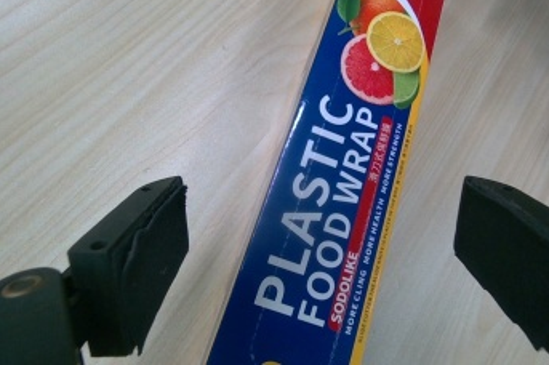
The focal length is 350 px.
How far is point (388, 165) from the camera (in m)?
0.14
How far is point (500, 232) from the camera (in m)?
0.08
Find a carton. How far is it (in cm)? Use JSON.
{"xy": [300, 309], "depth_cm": 12.4}
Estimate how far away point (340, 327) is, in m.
0.12
